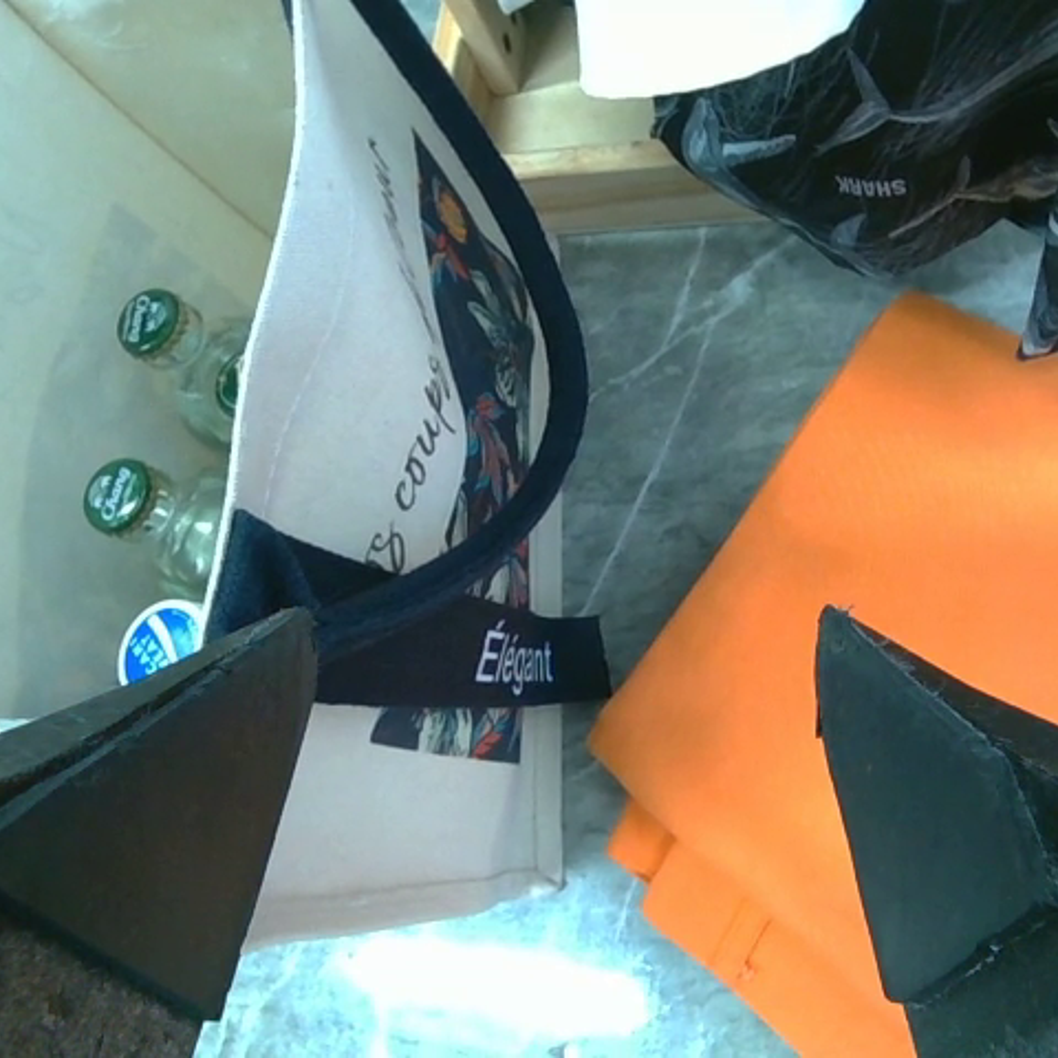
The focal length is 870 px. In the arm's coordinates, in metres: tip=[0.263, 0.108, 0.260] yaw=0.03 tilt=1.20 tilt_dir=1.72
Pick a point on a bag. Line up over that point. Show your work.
Bag: pixel (970, 598)
Where the gripper would land: (738, 726)
Offset right in the picture ≈ 0.092 m
Offset up in the picture ≈ 0.046 m
Picture right, in the arm's axes = (cos(yaw), sin(yaw)) = (cos(0.03), sin(0.03)) = (1.000, 0.030)
Picture up, in the arm's axes = (-sin(yaw), cos(yaw)) = (-0.030, 1.000)
Move = offset right × picture right + offset up × picture up = 0.092 × (1.000, 0.030) + 0.046 × (-0.030, 1.000) = (0.091, 0.049) m
Goal = tip + move = (0.263, 0.108) + (0.091, 0.049) = (0.354, 0.157) m
Length of the move = √(0.091² + 0.049²) = 0.103 m
Lined up before moving (within 0.02 m)? 0.103 ≥ 0.02, so no
